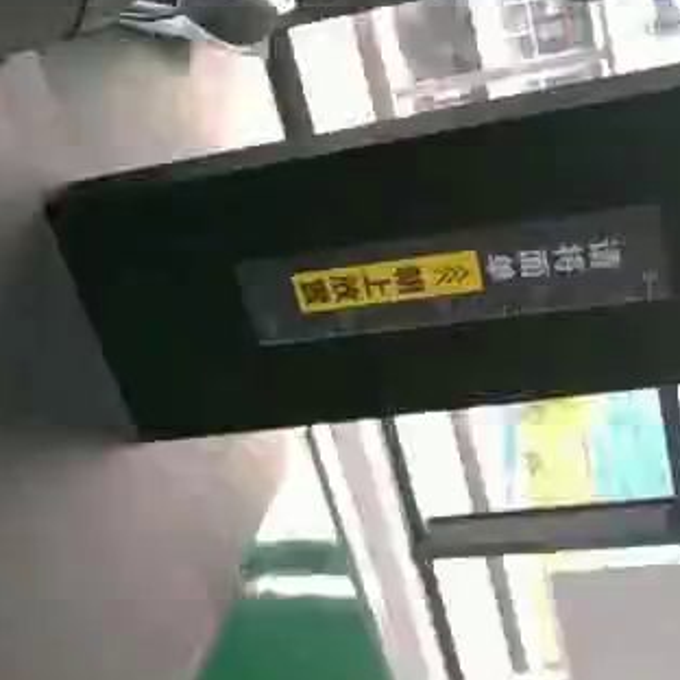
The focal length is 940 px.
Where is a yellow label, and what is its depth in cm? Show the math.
Position in the image: (436, 275)
Endpoints: (296, 294), (478, 270)
Apparent span = √((478 − 296)² + (294 − 270)²) = 184 px
True span ≈ 9.4 cm
Distance = focal length × true span ÷ apparent span = 940 × 9.4 ÷ 184 = 48.0 cm
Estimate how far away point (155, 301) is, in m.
0.501
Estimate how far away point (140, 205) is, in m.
0.482
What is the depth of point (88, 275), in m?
0.504
